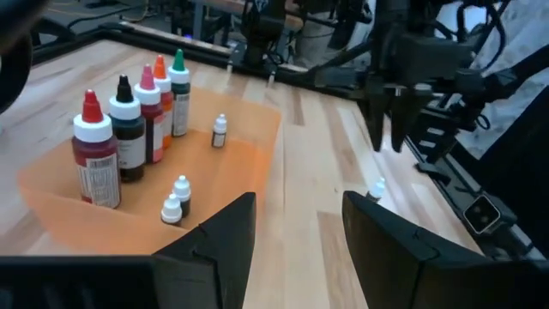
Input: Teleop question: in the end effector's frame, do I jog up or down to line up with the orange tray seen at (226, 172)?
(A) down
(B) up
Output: A
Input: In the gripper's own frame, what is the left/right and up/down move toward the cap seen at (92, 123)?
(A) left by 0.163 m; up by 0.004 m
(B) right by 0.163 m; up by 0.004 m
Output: A
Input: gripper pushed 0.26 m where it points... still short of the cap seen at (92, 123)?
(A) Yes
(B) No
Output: B
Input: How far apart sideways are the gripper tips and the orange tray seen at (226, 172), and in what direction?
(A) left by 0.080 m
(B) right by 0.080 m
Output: A
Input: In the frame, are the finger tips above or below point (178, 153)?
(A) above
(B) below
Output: B
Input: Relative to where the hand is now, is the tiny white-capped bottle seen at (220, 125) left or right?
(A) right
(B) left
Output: B
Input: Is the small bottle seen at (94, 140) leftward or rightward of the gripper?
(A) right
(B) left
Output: B
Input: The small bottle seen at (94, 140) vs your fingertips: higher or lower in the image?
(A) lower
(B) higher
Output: B
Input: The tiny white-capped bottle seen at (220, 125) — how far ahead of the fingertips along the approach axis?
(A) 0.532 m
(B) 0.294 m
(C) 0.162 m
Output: B
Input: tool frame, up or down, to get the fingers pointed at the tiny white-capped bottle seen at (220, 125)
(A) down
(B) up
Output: A
